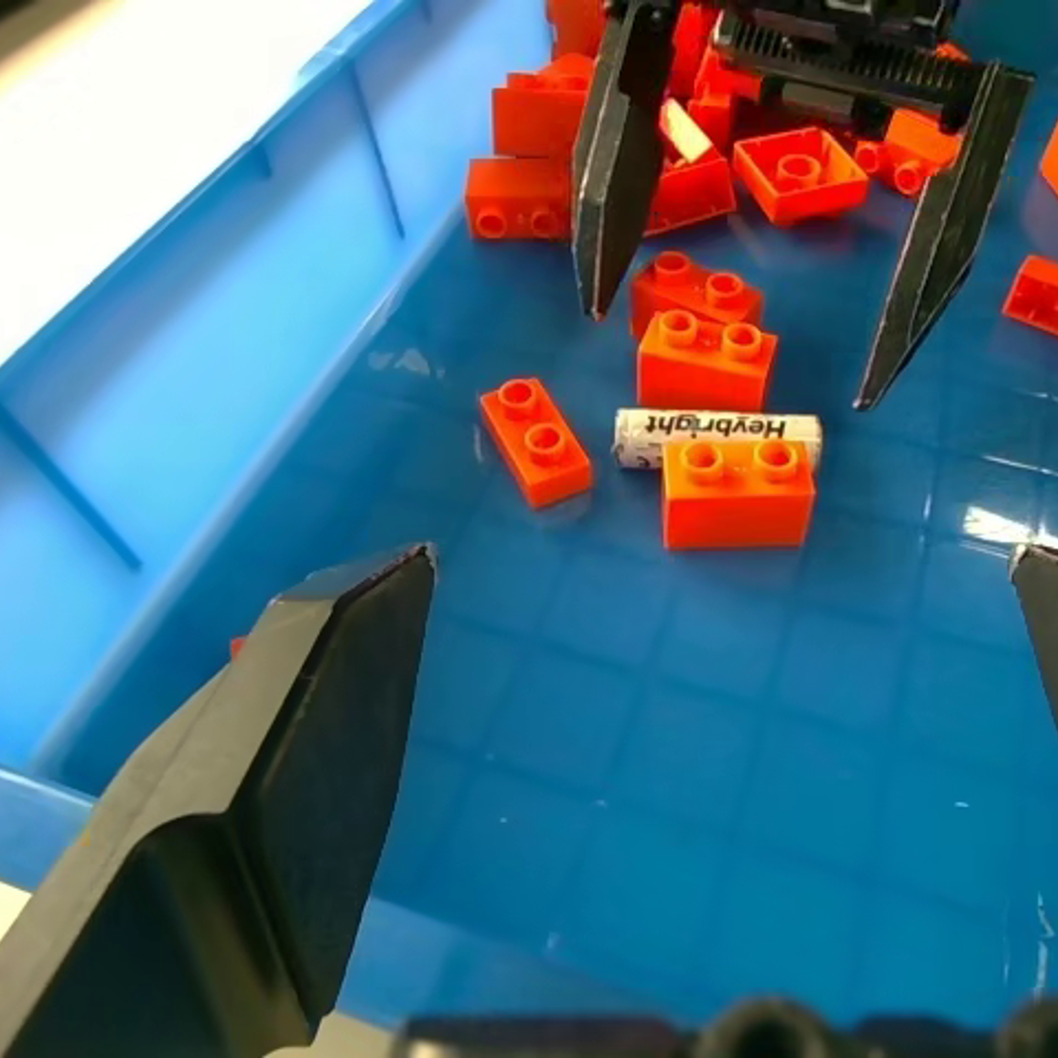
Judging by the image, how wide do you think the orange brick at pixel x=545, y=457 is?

15 millimetres

